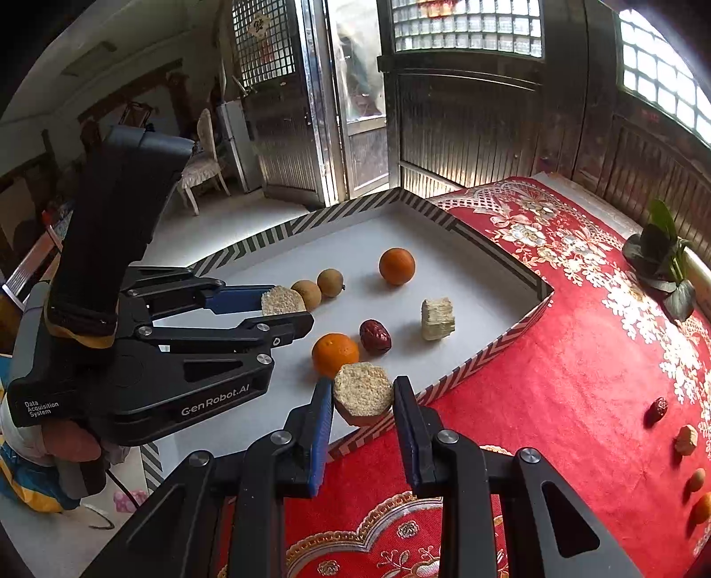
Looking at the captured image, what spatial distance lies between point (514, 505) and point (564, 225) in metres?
0.420

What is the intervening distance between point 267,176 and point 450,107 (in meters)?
1.902

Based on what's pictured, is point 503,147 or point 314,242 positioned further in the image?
point 503,147

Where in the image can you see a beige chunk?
(685, 439)

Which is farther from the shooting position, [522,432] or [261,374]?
[522,432]

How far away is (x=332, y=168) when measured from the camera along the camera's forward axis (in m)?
1.804

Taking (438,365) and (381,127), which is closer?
(438,365)

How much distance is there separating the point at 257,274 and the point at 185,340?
184 millimetres

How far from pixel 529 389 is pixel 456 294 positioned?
105mm

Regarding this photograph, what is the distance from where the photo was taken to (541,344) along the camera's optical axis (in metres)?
0.195

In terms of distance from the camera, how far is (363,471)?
150 millimetres

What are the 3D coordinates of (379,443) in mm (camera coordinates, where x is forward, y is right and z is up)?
(161, 14, -81)

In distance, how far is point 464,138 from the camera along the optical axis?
0.725 meters

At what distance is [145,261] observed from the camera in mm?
1839

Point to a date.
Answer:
(659, 408)

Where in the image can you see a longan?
[697,479]

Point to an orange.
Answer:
(703, 508)

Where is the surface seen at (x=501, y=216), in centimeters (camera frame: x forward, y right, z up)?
(32.4, 19.9, 13.8)

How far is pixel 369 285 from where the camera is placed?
0.252 m

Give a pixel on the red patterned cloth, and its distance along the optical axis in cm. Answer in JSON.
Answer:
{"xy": [556, 391], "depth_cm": 16.6}

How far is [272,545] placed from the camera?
39mm

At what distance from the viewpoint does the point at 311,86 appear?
50.47 inches
